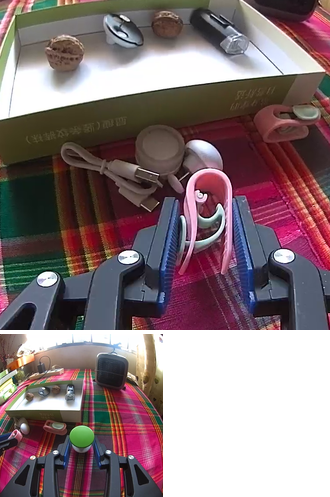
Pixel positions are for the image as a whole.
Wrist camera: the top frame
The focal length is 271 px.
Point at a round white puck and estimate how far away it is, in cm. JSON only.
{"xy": [160, 147], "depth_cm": 14.5}
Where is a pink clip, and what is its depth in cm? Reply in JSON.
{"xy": [210, 179], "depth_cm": 12.6}
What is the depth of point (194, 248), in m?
0.11
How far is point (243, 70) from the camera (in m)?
0.24
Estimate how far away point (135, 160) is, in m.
0.15
